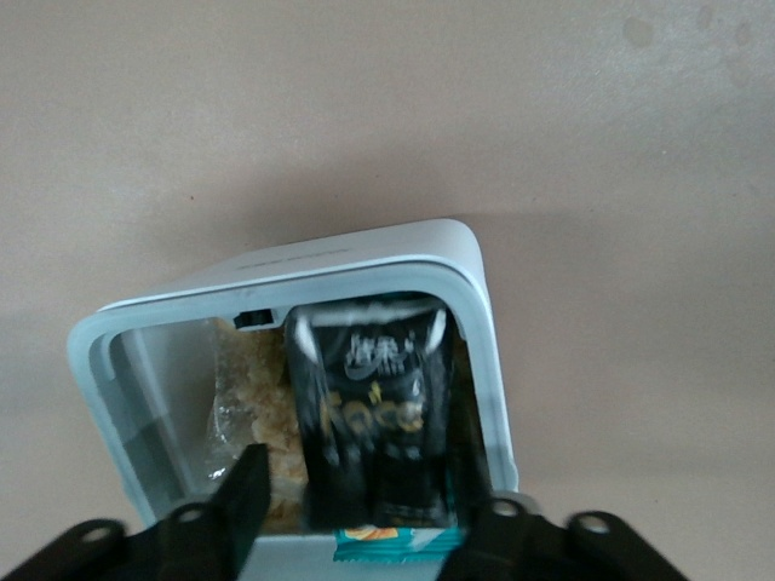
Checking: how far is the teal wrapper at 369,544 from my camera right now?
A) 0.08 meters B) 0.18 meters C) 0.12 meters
B
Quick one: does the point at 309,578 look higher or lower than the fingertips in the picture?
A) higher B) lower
B
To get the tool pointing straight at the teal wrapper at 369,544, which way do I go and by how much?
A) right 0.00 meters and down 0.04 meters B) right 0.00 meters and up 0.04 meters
A
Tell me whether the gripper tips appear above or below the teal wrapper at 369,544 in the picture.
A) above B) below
A
